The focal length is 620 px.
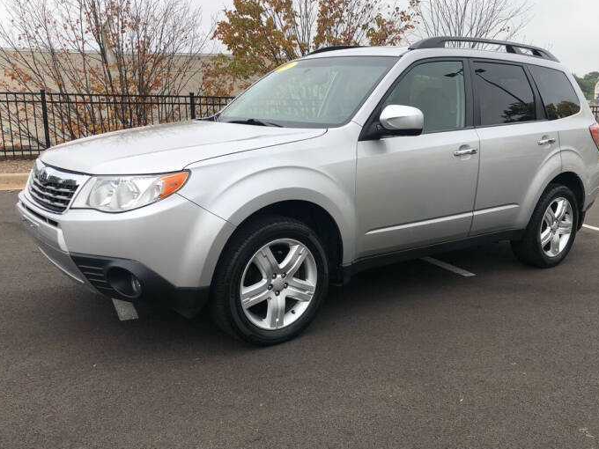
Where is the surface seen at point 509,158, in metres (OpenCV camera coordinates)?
(1.65, -0.52, 4.84)

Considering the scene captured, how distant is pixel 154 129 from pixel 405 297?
2.23m

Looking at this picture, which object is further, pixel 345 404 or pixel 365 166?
pixel 365 166

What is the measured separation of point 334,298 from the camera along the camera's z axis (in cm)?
474

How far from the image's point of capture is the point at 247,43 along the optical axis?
662 inches

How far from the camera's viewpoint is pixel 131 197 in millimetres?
3288

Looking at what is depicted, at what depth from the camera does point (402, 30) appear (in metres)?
18.1

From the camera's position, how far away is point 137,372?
11.3 ft

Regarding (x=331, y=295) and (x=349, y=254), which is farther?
(x=331, y=295)

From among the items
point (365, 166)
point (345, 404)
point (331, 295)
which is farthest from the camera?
point (331, 295)

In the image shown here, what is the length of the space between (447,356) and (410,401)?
0.64 m

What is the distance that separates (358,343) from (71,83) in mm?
13705

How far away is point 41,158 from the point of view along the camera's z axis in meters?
4.02

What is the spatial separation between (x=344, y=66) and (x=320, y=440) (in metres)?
2.88

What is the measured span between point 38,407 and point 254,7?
49.3 ft

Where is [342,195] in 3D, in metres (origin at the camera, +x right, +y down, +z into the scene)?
(0.27, -0.18, 3.90)

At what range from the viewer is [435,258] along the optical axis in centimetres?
594

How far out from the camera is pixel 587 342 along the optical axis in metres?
3.86

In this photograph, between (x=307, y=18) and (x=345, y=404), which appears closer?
(x=345, y=404)

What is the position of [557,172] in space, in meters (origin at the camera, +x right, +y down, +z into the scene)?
(2.19, -0.44, 5.22)

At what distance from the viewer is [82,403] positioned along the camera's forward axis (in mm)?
3075

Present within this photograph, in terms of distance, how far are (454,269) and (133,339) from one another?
116 inches

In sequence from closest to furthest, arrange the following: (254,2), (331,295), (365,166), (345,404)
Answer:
(345,404), (365,166), (331,295), (254,2)
